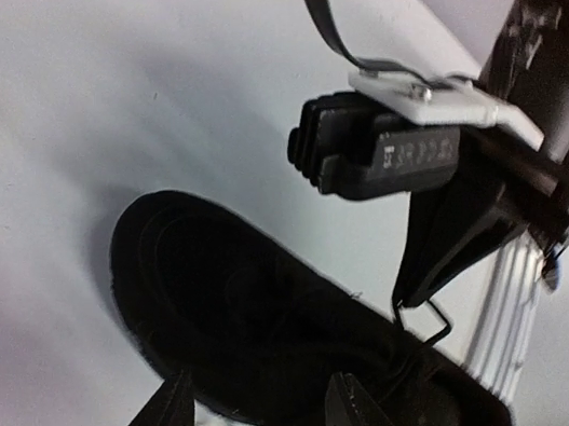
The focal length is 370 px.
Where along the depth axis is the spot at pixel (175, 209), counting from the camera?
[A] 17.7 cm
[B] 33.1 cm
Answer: [A] 17.7 cm
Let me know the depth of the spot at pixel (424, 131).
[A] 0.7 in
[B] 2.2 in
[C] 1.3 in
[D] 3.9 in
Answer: [D] 3.9 in
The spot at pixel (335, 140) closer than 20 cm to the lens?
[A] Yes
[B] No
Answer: [A] Yes
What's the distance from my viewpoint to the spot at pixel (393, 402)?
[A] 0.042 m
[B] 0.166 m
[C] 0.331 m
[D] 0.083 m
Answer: [B] 0.166 m
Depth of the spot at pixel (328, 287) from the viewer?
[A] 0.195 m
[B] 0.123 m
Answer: [A] 0.195 m
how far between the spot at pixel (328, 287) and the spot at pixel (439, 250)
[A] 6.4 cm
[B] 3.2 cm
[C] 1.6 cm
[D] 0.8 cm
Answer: [A] 6.4 cm
